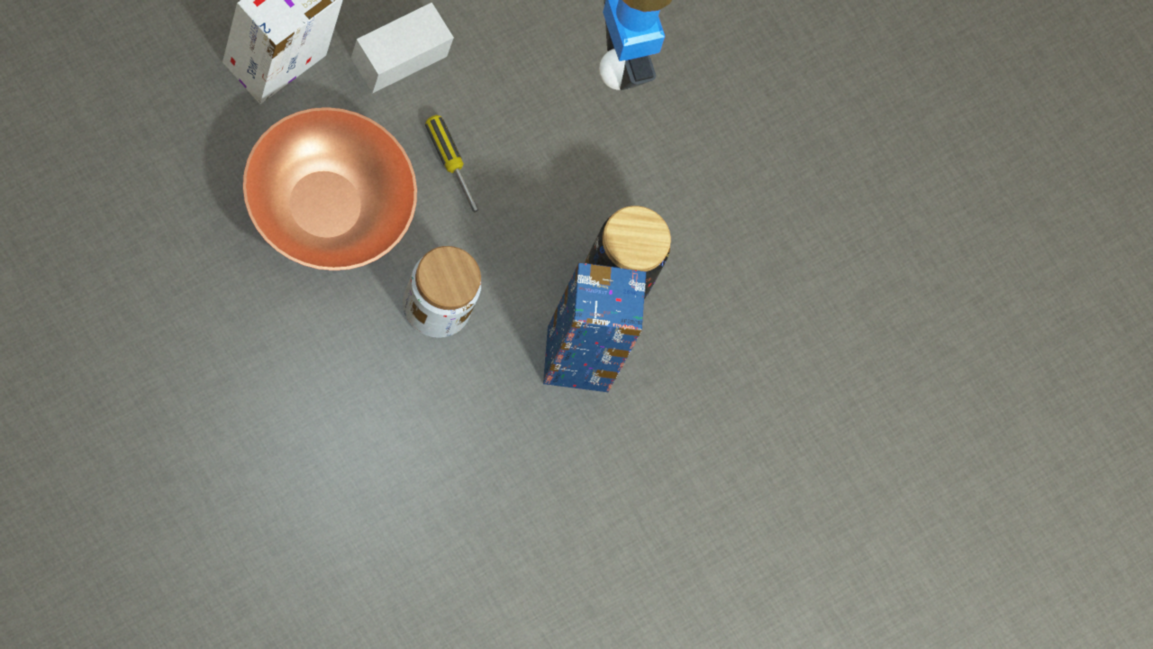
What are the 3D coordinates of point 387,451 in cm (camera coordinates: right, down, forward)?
(-20.1, 13.5, 467.8)

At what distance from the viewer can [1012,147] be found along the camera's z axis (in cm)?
493.1

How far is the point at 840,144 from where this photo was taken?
4.895 metres

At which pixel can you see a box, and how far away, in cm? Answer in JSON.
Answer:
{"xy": [277, 41], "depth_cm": 464.4}

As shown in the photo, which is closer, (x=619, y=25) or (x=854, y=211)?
(x=619, y=25)

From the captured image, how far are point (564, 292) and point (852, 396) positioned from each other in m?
0.360

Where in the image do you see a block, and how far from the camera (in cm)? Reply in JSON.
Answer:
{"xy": [402, 48], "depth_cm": 478.6}

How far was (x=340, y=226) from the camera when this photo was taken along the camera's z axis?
4753 mm

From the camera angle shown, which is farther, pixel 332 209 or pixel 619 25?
pixel 332 209

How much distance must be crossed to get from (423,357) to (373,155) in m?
0.231

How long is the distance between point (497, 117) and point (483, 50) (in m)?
0.082

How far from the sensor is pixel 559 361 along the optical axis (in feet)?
15.309

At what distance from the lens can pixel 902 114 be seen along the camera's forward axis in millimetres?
4921

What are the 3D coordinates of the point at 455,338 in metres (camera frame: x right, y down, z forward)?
(-0.131, 0.015, 4.735)

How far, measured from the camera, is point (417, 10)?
4.805 meters

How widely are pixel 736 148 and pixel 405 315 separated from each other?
1.417 feet

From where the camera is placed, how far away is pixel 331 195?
476.3 centimetres

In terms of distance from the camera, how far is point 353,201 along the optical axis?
4.765 metres
